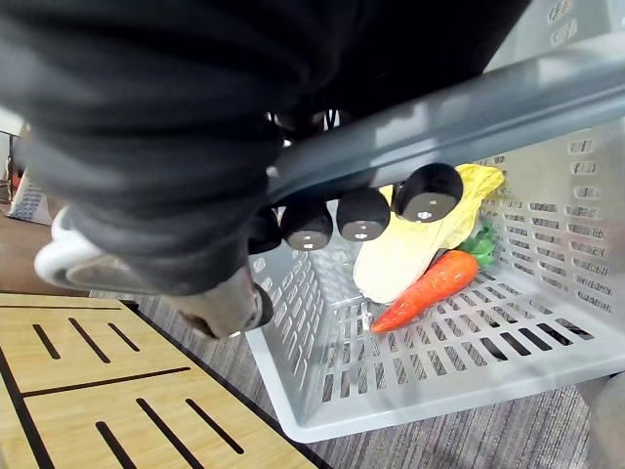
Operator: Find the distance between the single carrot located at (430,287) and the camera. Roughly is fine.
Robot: 32 cm.
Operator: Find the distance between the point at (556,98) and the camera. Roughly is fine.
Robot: 7 cm.
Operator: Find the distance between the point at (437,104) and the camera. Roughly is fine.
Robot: 7 cm.
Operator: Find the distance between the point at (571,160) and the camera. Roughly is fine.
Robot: 21 cm.
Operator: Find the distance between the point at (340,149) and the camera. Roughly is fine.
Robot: 8 cm.
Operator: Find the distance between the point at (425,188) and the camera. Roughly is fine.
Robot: 9 cm.
